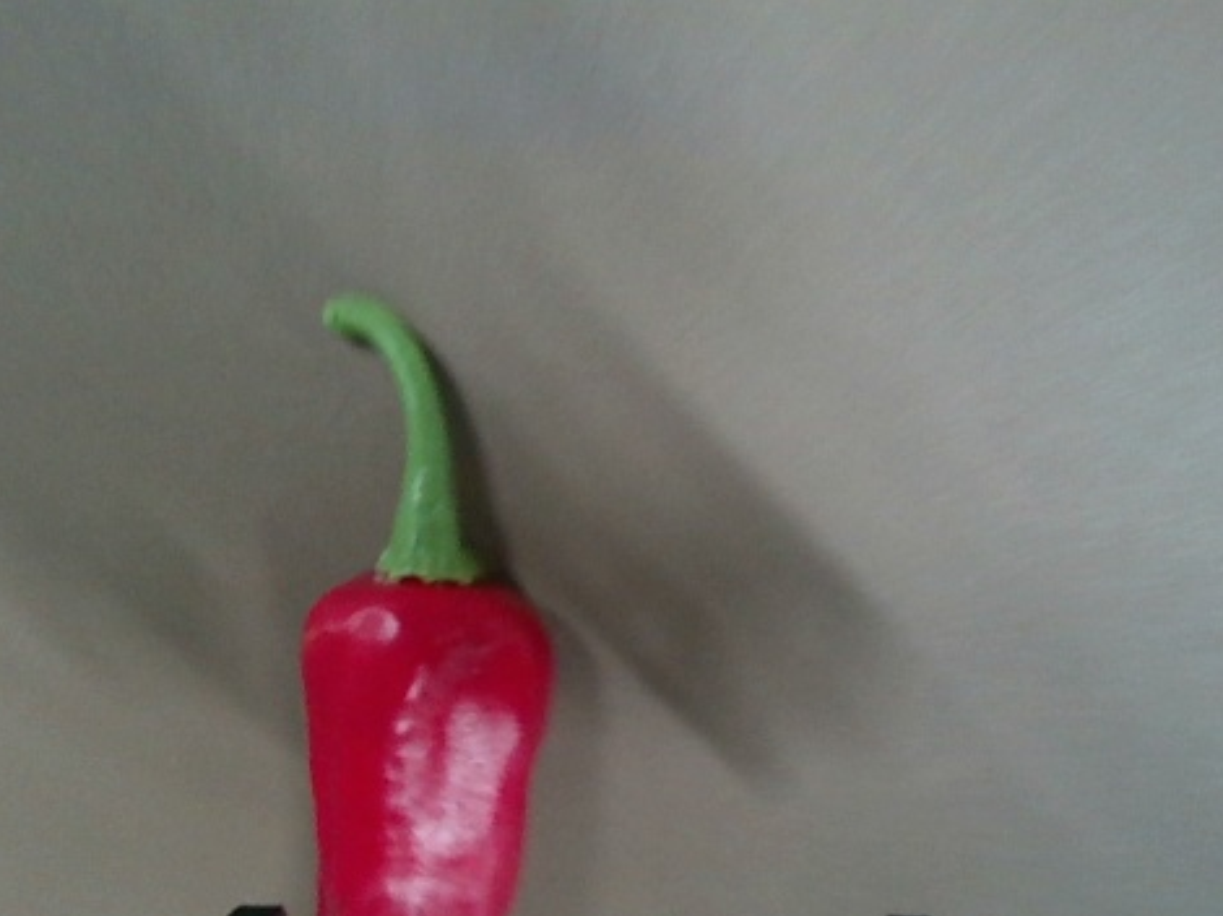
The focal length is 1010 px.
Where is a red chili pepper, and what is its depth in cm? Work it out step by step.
Location: (422, 815)
Endpoints: (305, 712), (544, 728)
Apparent size = sqrt((544 - 305)^2 + (728 - 712)^2) = 240 px
Physical size ≈ 3.9 cm
Depth = focal length * physical size / apparent size = 1010 * 3.9 / 240 = 16.4 cm
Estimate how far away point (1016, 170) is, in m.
0.149
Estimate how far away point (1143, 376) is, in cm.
15.6
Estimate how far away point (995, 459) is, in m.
0.164
